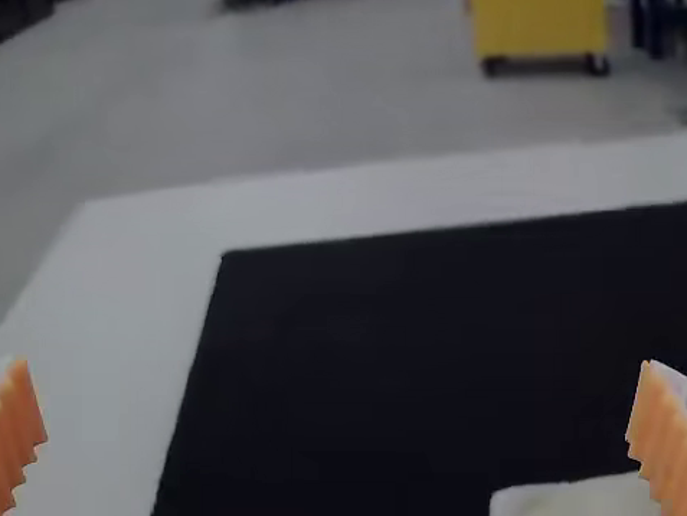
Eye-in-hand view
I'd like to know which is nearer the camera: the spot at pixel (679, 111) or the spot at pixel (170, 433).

The spot at pixel (170, 433).

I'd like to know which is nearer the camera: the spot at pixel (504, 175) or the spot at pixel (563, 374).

The spot at pixel (563, 374).

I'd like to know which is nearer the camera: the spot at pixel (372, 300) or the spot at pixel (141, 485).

The spot at pixel (141, 485).

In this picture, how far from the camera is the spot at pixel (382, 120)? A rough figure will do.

About 4.29 meters.

